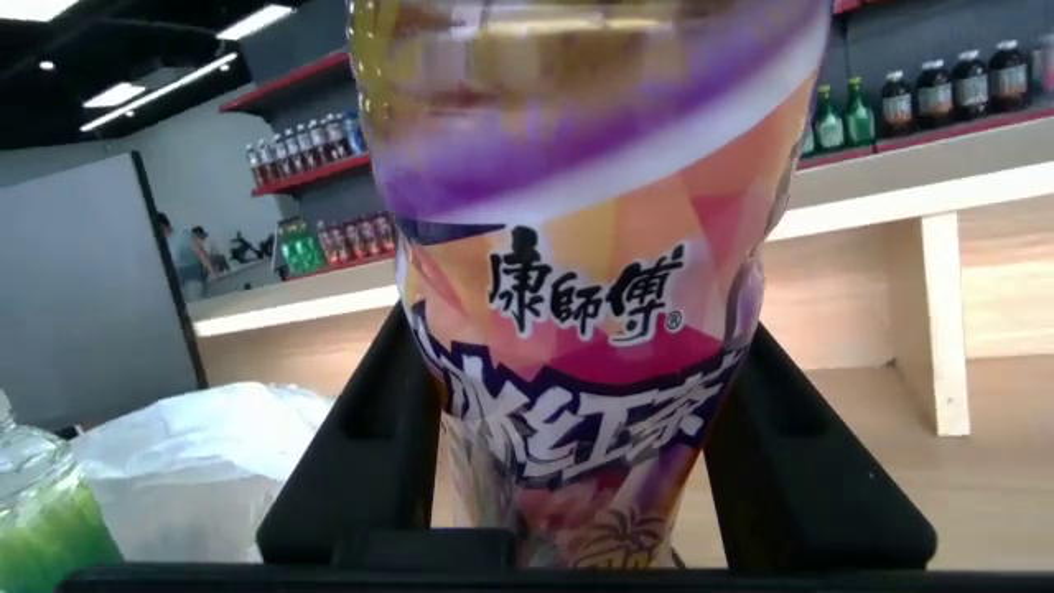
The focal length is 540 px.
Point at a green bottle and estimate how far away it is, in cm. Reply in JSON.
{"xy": [858, 112], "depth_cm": 163.7}
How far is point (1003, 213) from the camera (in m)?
0.384
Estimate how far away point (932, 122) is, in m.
1.557
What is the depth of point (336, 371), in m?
0.698
